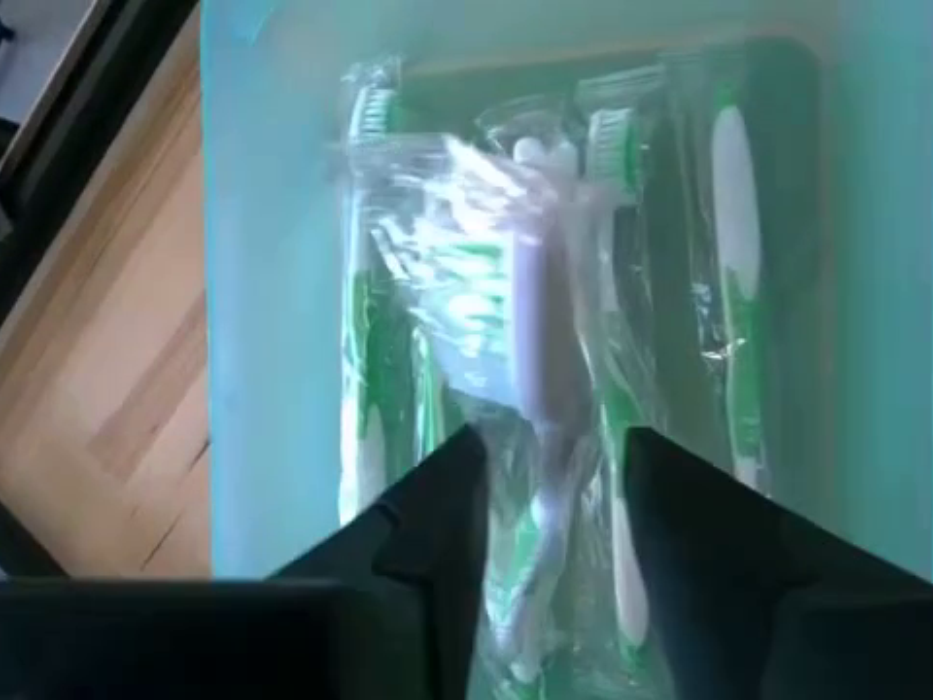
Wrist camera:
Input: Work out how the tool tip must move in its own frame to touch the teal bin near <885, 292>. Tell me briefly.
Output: Estimate: 0.111 m right, 0.007 m up and 0.095 m forward.
